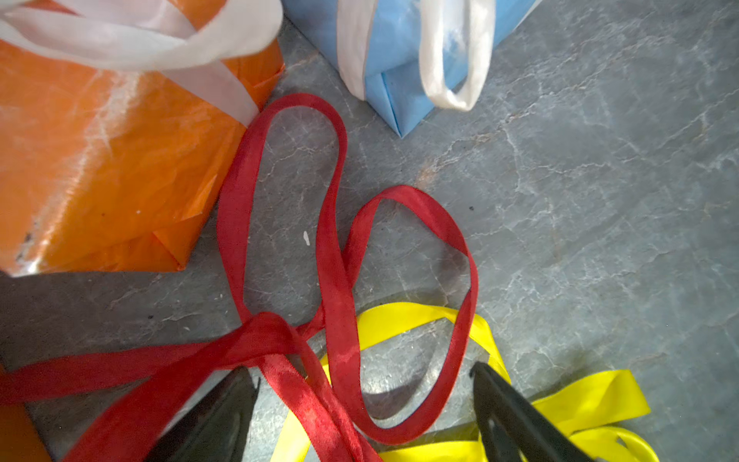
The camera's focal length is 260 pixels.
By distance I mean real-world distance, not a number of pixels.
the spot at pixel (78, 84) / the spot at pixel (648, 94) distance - 30 centimetres
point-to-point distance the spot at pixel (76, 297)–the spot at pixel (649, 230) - 37 centimetres
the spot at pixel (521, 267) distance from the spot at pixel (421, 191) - 8 centimetres
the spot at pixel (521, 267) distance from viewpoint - 17 centimetres
